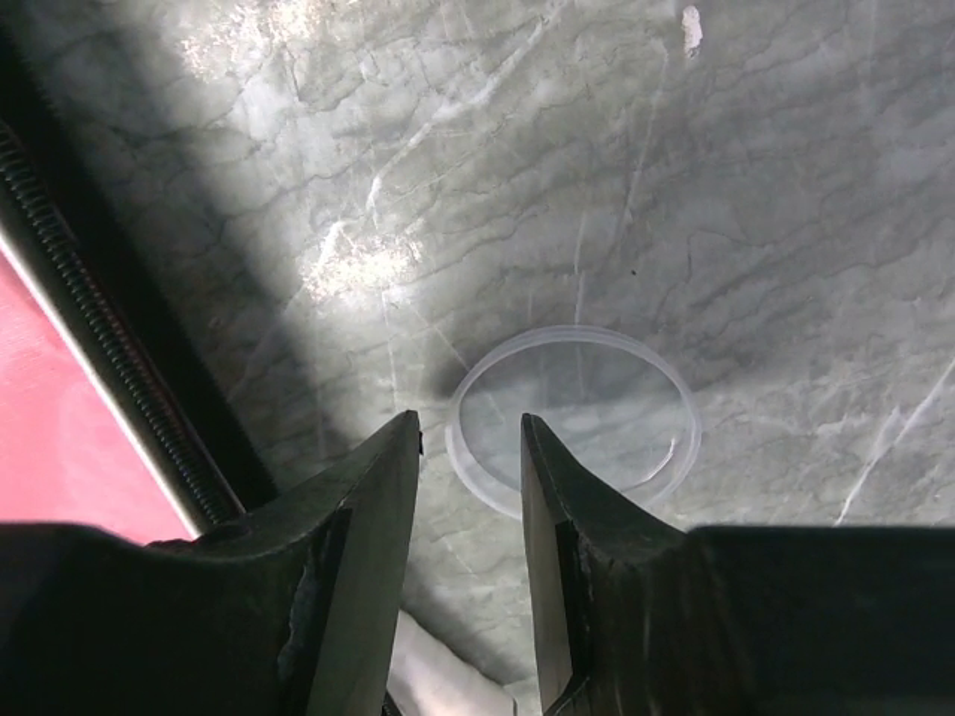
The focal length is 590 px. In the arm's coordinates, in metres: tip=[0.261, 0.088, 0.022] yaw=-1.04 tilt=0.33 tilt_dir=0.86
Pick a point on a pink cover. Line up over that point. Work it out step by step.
Pink cover: at (70, 469)
Spot straight below the gripper: (475, 397)
Gap right in the picture ≈ -0.090 m
Gap up in the picture ≈ 0.002 m
Picture right, in the arm's axes = (cos(yaw), sin(yaw)) = (cos(-1.04), sin(-1.04)) = (0.506, -0.862)
Picture up, in the arm's axes = (-sin(yaw), cos(yaw)) = (0.862, 0.506)
Move = gap right * picture right + gap up * picture up = -0.090 * (0.506, -0.862) + 0.002 * (0.862, 0.506) = (-0.044, 0.079) m
Target = tip + move = (0.261, 0.088) + (-0.044, 0.079) = (0.217, 0.167) m
Distance to move = sqrt((-0.044)^2 + 0.079^2) = 0.090 m
Lined up to begin with (within 0.02 m)? 0.090 >= 0.02, so no
